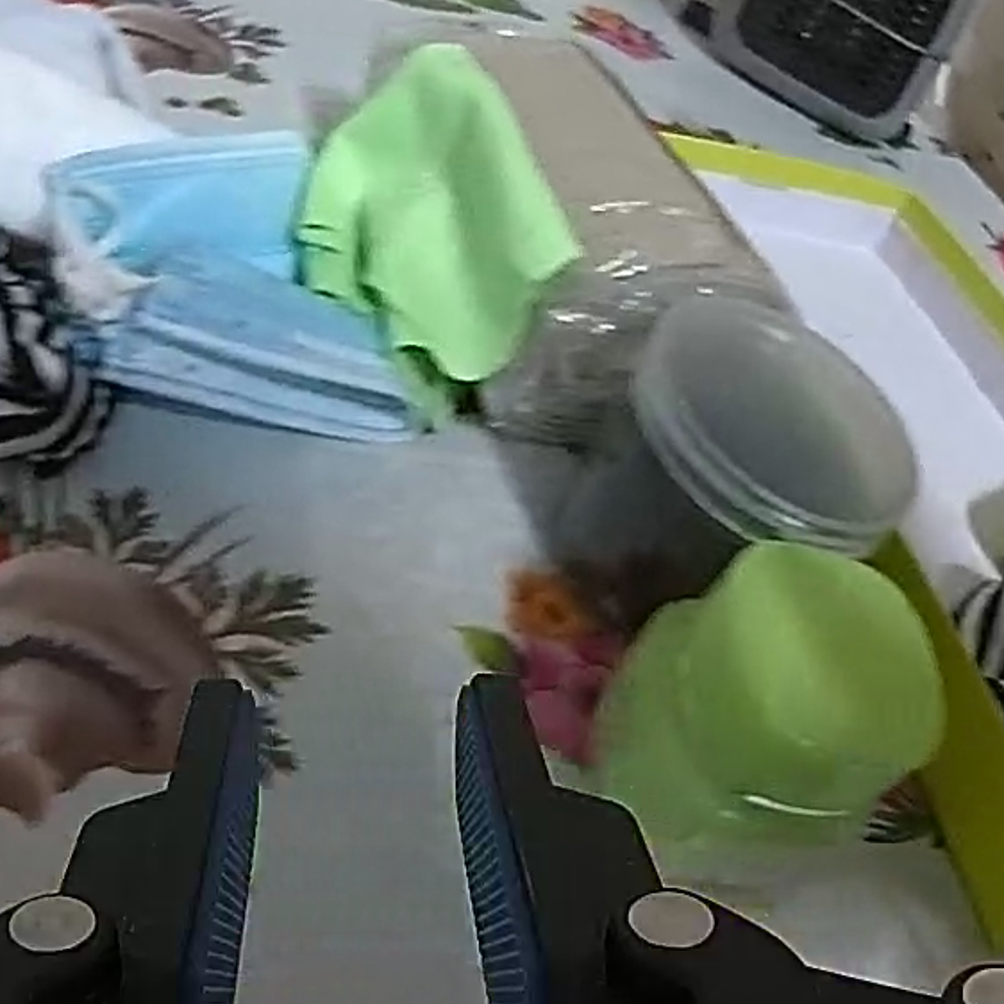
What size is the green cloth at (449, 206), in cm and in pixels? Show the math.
Physical size ~ 5.9 cm
Edge pixels: (374, 311), (515, 116)
Size in the image = sqrt((515 - 374)**2 + (311 - 116)**2) = 241 px
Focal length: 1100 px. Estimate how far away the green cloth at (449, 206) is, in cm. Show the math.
Distance = focal length * physical size / size in the image = 1100 * 5.9 / 241 = 26.9 cm
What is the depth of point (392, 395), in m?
0.256
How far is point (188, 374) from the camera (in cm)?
23.7
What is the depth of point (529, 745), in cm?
10.4
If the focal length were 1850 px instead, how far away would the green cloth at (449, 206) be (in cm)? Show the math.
Distance = focal length * physical size / size in the image = 1850 * 5.9 / 241 = 45.3 cm
